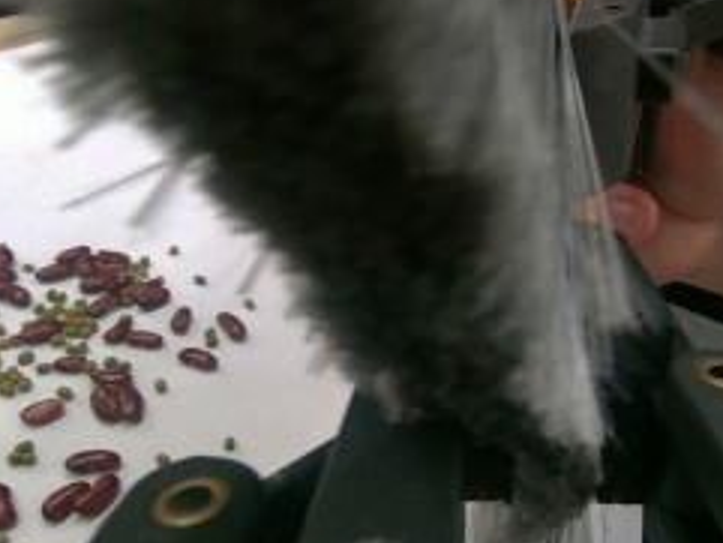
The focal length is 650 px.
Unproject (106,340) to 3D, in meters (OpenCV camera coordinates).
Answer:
(-0.102, 0.028, 0.285)

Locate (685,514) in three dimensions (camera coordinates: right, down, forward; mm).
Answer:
(36, 28, 69)

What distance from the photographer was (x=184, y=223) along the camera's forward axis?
0.37m

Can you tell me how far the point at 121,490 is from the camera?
9.05 inches

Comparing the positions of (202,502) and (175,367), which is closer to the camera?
(202,502)

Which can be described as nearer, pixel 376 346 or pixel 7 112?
pixel 376 346

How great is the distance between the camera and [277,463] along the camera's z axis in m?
0.25

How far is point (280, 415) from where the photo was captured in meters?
0.27

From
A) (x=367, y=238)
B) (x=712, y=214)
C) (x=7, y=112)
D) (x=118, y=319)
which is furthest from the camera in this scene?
(x=7, y=112)

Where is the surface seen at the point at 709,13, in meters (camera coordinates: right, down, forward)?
(0.073, -0.055, 0.127)

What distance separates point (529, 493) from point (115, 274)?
0.28m

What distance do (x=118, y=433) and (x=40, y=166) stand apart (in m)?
0.21

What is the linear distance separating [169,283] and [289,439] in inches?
4.29

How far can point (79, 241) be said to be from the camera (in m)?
0.34

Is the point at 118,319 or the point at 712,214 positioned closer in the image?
the point at 712,214

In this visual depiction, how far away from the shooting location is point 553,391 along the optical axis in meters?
0.07

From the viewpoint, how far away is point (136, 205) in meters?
0.38

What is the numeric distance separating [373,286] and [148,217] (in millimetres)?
331

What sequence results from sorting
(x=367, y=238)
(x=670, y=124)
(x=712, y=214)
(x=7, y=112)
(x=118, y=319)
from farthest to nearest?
1. (x=7, y=112)
2. (x=118, y=319)
3. (x=712, y=214)
4. (x=670, y=124)
5. (x=367, y=238)

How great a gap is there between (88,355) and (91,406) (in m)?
0.03

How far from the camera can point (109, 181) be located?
394 mm

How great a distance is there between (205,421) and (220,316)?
60mm

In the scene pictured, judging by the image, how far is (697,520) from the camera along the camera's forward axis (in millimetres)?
67
